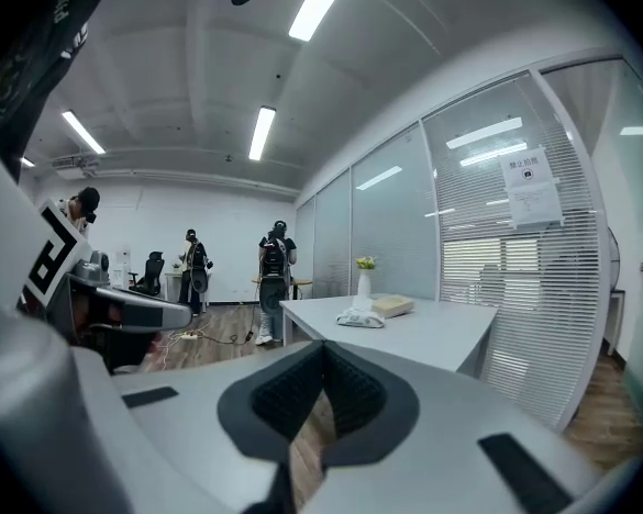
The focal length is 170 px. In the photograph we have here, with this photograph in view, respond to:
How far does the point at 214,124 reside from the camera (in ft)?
8.423

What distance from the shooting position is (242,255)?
146.70 inches

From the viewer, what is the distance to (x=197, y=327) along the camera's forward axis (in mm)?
2082

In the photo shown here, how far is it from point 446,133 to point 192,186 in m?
4.700

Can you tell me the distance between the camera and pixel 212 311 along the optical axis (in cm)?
295.3

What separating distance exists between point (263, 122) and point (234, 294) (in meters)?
3.472

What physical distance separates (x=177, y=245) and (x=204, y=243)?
0.637 metres

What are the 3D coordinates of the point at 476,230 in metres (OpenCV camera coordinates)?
(1.043, -0.187, 0.869)

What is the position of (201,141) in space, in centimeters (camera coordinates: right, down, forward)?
(-278.0, -269.8, 292.0)

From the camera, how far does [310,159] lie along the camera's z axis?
11.673ft

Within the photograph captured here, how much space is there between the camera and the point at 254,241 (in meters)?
3.865

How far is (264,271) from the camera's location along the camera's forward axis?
1.912 meters

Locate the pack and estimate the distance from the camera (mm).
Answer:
(359,320), 629 mm

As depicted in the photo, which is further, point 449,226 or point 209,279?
point 209,279

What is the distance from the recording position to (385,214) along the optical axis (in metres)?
1.633

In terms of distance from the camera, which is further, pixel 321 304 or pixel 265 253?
pixel 265 253

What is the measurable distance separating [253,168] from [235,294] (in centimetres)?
310.7
